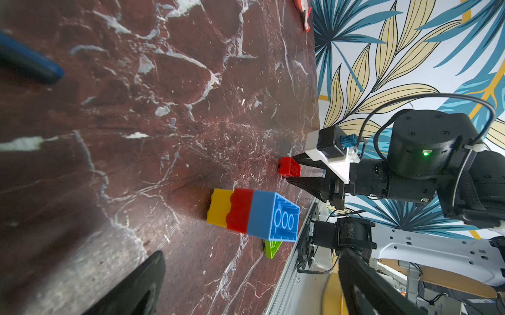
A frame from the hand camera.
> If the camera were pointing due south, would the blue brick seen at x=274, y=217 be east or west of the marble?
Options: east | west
west
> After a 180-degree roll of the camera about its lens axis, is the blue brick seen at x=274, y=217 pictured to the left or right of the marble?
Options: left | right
left
